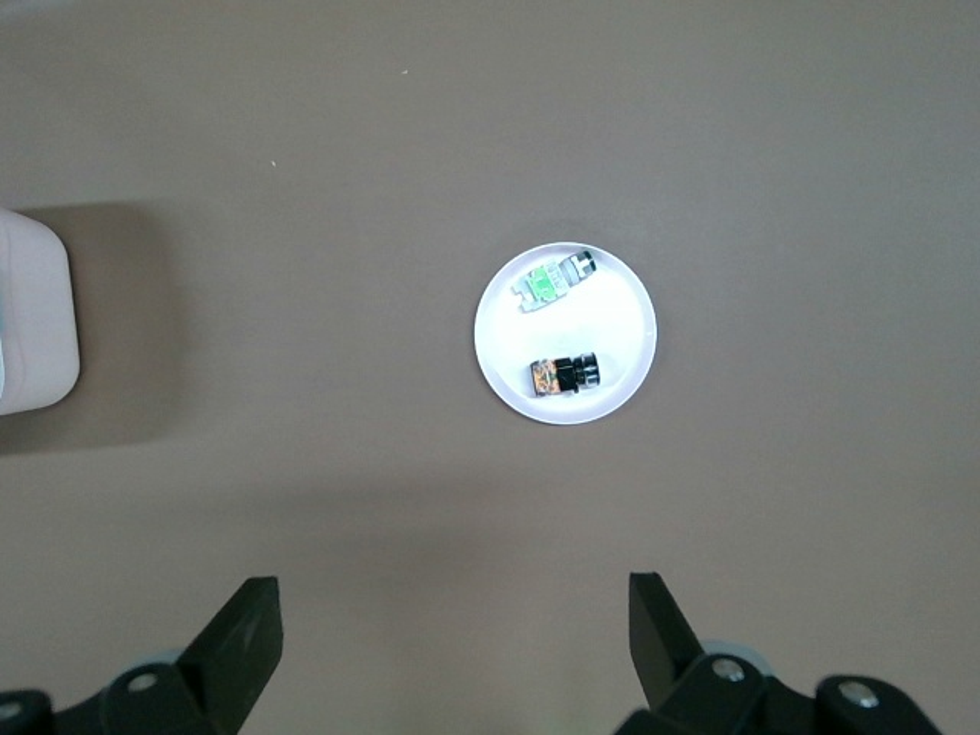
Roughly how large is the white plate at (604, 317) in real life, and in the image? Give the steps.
Real size ≈ 18.4 cm
Edges: (565, 242), (565, 423)
Size in the image = 423 − 242 = 181 px
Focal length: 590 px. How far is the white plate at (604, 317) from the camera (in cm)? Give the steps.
Depth = focal length × real size / size in the image = 590 × 18.4 / 181 = 60.0 cm
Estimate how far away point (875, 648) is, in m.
0.62
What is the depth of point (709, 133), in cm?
61.0
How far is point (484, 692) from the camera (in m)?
0.63
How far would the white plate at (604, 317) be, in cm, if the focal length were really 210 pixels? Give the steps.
Depth = focal length × real size / size in the image = 210 × 18.4 / 181 = 21.3 cm
